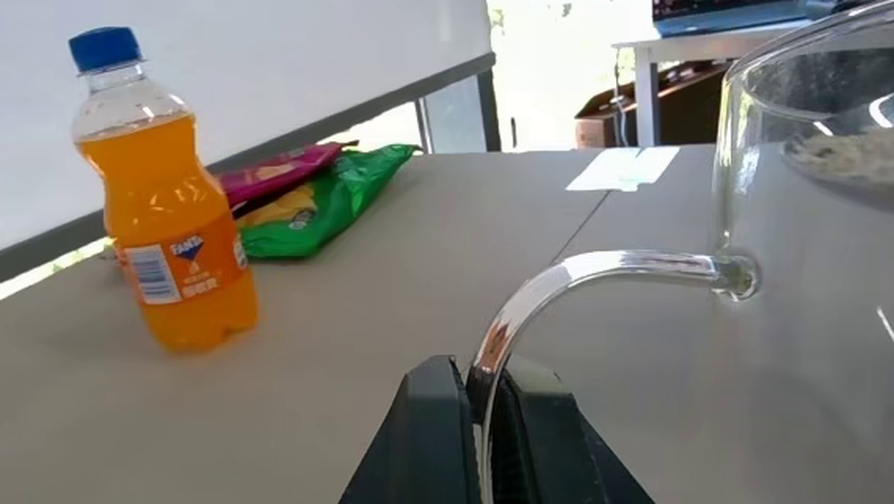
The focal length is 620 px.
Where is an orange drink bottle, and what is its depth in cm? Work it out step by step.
Location: (168, 200)
Edge pixels: (99, 29), (214, 346)
Size in the image = √((214 - 99)² + (346 - 29)²) = 337 px
Physical size ≈ 16.3 cm
Depth = focal length · physical size / size in the image = 620 · 16.3 / 337 = 30.0 cm
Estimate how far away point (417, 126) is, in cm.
143.0
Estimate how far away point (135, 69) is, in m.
0.29
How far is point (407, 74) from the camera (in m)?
1.18
